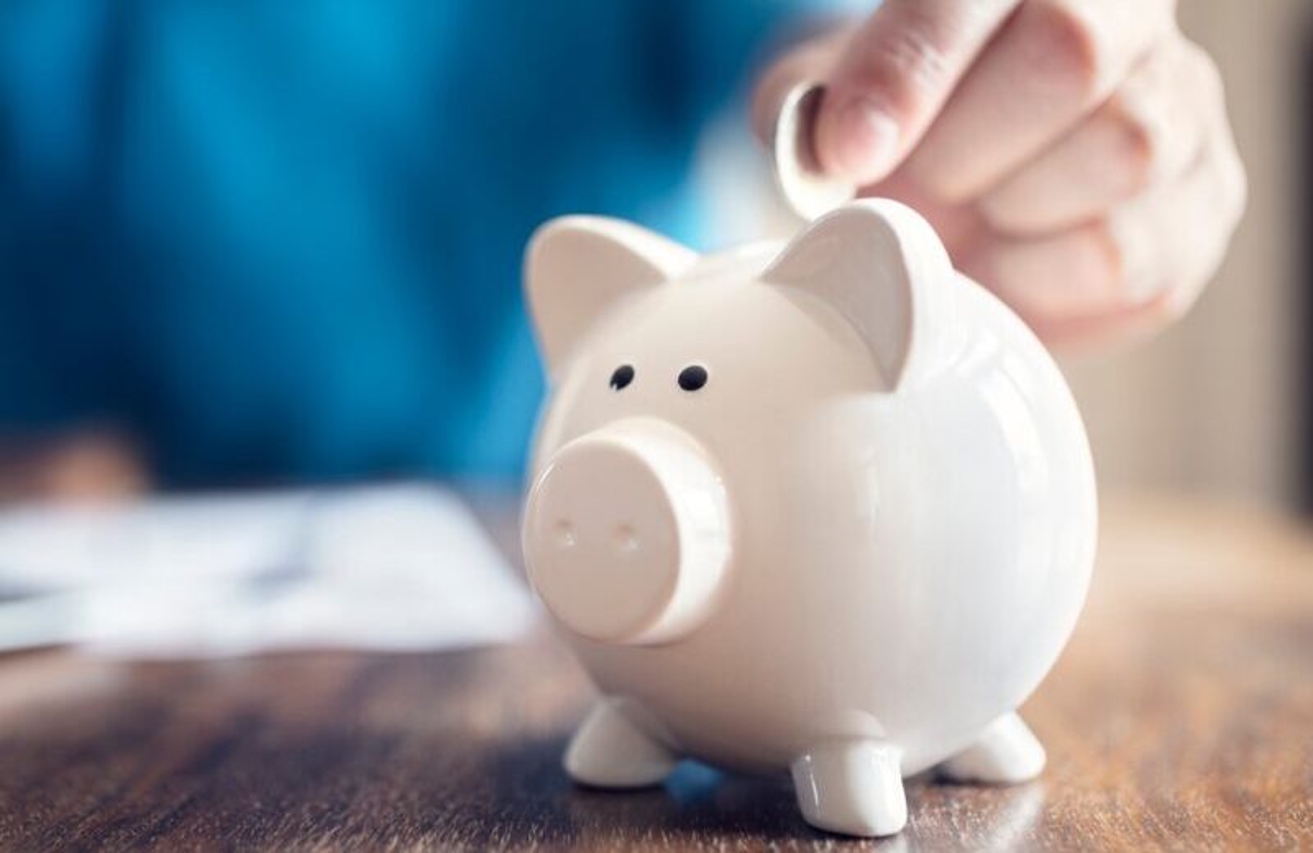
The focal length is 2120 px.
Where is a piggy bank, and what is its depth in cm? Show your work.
Position in the image: (800, 506)
Edges: (613, 220), (987, 781)
Size in the image = √((987 - 613)² + (781 - 220)²) = 674 px
True size ≈ 11.3 cm
Distance = focal length · true size / size in the image = 2120 · 11.3 / 674 = 35.5 cm
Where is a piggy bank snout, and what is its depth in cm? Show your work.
Position in the image: (629, 533)
Edges: (617, 642), (640, 420)
Size in the image = √((640 - 617)² + (642 - 420)²) = 223 px
True size ≈ 3.6 cm
Distance = focal length · true size / size in the image = 2120 · 3.6 / 223 = 34.2 cm
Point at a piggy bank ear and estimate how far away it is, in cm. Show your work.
Position in the image: (877, 281)
Edges: (818, 220), (939, 346)
Size in the image = √((939 - 818)² + (346 - 220)²) = 175 px
True size ≈ 2.9 cm
Distance = focal length · true size / size in the image = 2120 · 2.9 / 175 = 35.1 cm
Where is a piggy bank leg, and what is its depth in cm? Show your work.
Position in the image: (852, 788)
Edges: (793, 770), (906, 804)
Size in the image = √((906 - 793)² + (804 - 770)²) = 118 px
True size ≈ 2.0 cm
Distance = focal length · true size / size in the image = 2120 · 2.0 / 118 = 35.9 cm
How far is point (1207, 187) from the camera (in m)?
0.531
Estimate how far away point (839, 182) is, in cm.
42.4
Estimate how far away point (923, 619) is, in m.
0.350
